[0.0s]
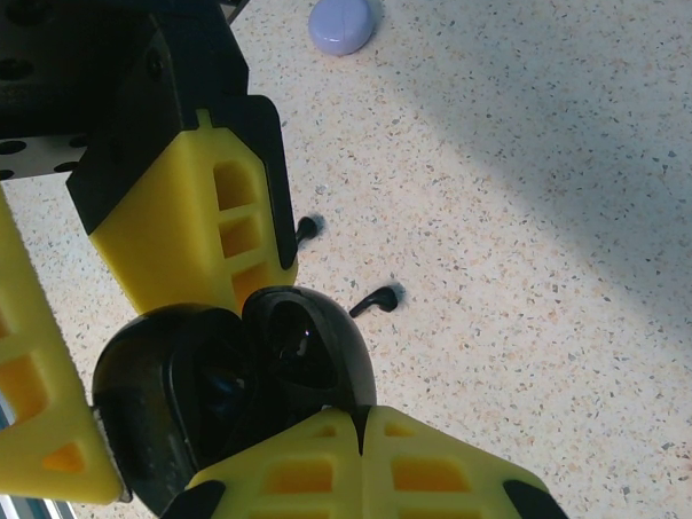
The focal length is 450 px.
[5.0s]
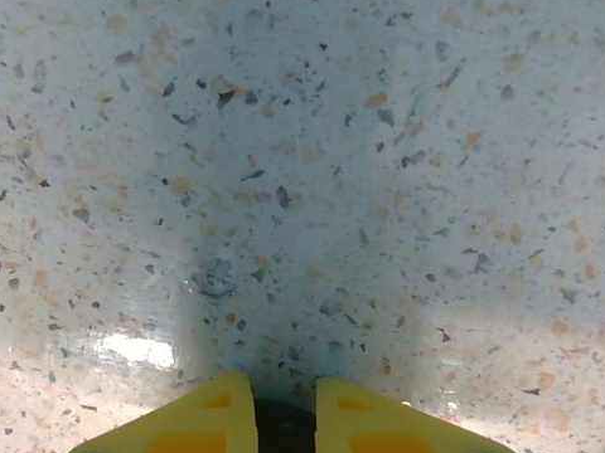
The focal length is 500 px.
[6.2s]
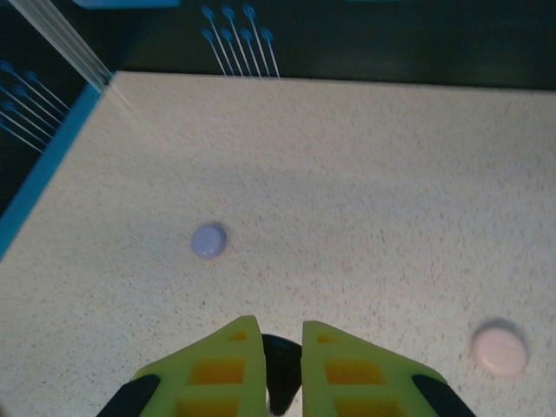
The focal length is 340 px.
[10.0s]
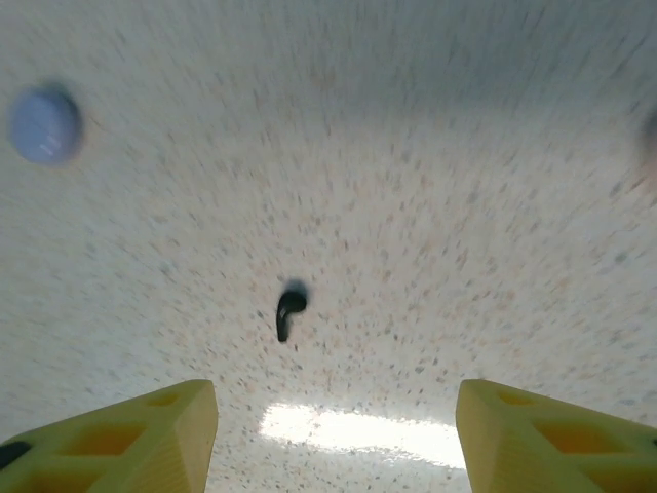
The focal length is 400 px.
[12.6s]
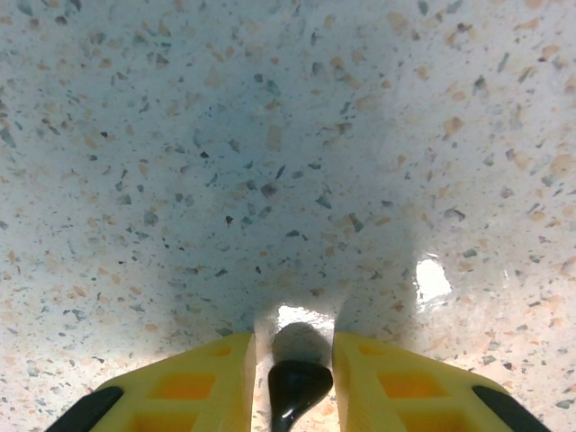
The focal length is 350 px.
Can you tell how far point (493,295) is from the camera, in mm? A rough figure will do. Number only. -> 84
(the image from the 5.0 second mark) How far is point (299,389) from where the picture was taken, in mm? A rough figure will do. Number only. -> 95
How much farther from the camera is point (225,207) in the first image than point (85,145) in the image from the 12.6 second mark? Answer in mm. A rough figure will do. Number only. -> 28
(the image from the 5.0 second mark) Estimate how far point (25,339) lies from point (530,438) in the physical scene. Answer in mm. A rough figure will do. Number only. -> 100
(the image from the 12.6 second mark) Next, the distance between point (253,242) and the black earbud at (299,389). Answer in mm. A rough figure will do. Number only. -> 37
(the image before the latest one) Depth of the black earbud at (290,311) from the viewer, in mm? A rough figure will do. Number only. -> 227
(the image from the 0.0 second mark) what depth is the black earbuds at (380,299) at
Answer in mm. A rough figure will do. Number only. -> 278
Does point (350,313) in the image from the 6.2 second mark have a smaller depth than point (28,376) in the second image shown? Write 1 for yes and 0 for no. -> 0
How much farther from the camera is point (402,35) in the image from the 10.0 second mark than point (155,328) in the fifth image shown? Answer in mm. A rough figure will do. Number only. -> 112
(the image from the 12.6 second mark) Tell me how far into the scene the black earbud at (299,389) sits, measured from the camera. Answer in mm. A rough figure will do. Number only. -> 85
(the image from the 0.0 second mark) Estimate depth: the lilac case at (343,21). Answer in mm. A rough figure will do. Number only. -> 324
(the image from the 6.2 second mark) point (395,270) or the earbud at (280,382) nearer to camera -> earbud at (280,382)
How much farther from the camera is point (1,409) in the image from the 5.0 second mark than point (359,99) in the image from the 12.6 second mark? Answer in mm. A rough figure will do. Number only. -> 25
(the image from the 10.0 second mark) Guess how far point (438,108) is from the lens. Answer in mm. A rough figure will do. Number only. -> 204
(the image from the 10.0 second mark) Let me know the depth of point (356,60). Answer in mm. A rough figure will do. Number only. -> 214
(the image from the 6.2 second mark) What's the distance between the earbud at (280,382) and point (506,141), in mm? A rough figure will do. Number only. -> 502
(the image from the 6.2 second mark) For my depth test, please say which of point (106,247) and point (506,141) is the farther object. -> point (106,247)
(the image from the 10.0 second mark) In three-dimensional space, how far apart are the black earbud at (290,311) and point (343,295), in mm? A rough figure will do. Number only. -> 31
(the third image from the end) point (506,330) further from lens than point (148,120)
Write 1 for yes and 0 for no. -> 0
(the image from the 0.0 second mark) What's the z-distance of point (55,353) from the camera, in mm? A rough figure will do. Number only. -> 73
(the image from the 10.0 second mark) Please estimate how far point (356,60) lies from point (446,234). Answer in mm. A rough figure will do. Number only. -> 104
